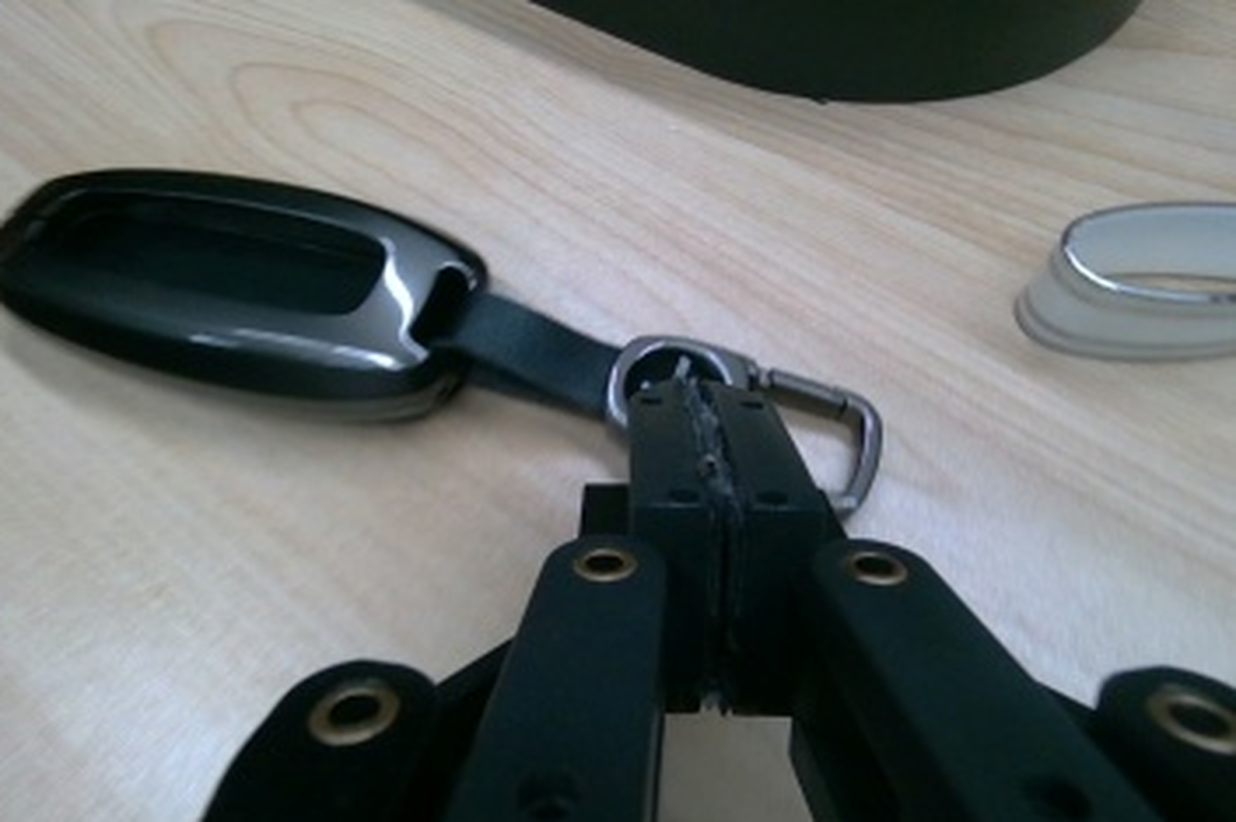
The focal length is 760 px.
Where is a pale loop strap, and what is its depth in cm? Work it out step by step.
Position in the image: (1122, 306)
Endpoints: (1195, 204), (1195, 355)
Apparent size = 355 − 204 = 151 px
Real size ≈ 2.5 cm
Distance = focal length × real size / apparent size = 760 × 2.5 / 151 = 12.6 cm
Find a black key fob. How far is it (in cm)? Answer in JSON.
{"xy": [260, 288], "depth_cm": 12.2}
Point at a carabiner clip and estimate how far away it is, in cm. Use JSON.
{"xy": [663, 358], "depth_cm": 11.0}
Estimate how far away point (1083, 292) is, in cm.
11.7
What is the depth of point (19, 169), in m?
0.16
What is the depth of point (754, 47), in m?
0.15
